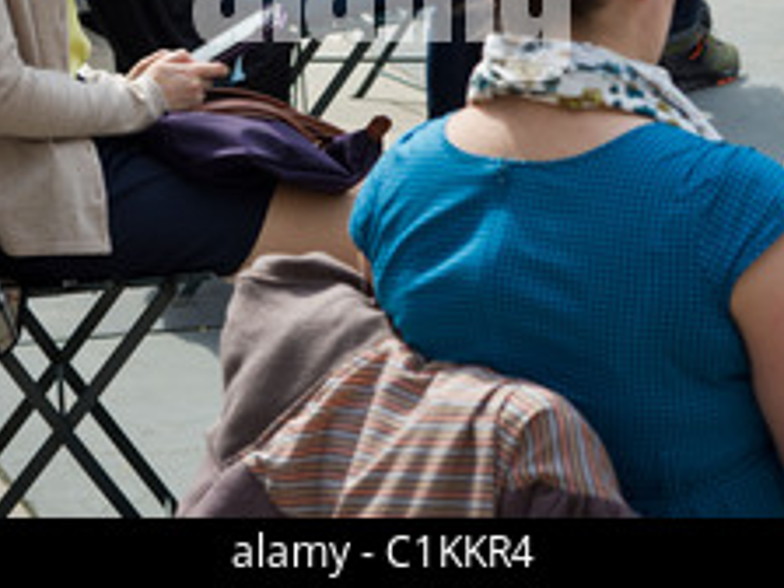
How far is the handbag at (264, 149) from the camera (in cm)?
732.3
